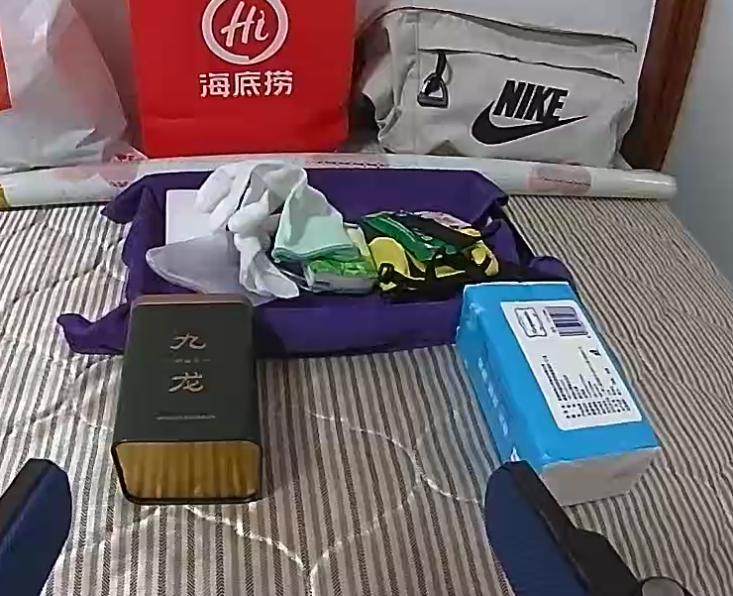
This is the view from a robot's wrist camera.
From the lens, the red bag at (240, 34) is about 22.0 inches away.
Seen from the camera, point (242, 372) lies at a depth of 13.3 inches.
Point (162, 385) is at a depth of 12.6 inches.
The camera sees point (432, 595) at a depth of 12.3 inches.
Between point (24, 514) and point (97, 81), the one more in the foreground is point (24, 514).
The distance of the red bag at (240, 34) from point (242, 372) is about 15.0 inches.
